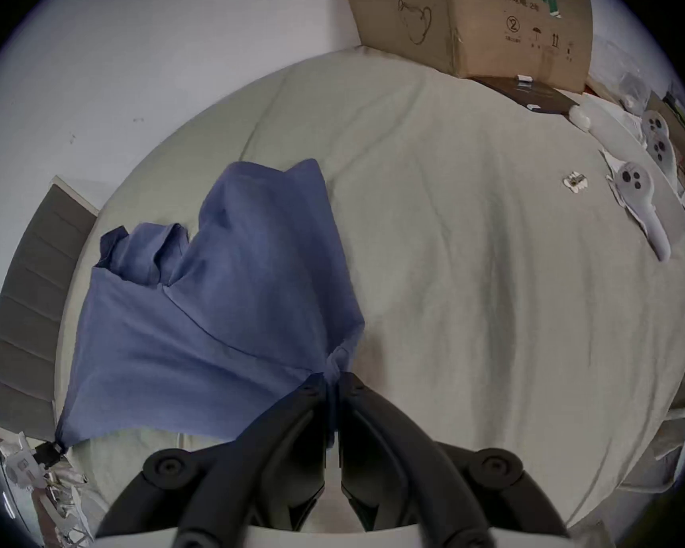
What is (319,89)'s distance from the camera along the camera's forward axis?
34.6cm

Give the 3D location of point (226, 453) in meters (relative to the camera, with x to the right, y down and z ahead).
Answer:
(-0.033, 0.052, 0.046)

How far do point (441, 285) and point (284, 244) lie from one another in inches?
4.60

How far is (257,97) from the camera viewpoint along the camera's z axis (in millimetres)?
440

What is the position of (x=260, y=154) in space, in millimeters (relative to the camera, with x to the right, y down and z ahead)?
(-110, -165, 270)

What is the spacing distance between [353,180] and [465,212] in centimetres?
10.3

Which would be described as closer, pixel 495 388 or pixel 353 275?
pixel 495 388

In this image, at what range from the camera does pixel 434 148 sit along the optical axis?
0.647 ft

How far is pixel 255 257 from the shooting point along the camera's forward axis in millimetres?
170

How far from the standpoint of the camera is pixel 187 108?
602 millimetres

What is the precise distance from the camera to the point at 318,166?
213mm

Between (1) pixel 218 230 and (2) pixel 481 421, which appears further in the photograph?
(1) pixel 218 230

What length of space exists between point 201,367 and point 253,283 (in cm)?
8.5

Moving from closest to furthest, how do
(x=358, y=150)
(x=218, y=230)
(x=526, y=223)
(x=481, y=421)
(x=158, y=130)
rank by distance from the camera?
(x=481, y=421)
(x=526, y=223)
(x=218, y=230)
(x=358, y=150)
(x=158, y=130)

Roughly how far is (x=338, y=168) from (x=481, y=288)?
17.0 cm

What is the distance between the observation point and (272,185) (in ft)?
0.65

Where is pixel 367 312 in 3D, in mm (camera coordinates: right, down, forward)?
(16, 25, 145)

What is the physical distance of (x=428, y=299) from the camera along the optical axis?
138 millimetres

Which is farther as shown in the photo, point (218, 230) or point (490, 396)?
point (218, 230)

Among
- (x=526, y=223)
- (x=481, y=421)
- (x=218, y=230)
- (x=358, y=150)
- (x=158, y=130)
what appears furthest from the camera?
(x=158, y=130)

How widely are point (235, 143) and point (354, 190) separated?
0.894ft

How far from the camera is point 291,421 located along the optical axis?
0.215 feet

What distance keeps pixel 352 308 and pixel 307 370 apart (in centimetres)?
5.1
